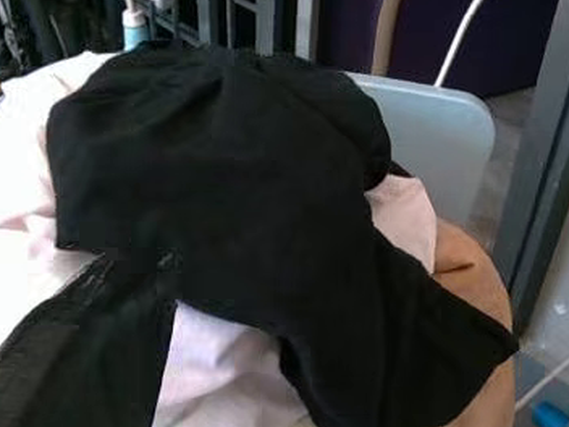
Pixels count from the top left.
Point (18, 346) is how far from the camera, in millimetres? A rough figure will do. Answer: Roughly 71 mm.
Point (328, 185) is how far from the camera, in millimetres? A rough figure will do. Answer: Roughly 269 mm.
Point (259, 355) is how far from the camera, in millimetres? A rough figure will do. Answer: Roughly 269 mm.
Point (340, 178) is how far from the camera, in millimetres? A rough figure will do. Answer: Roughly 273 mm.
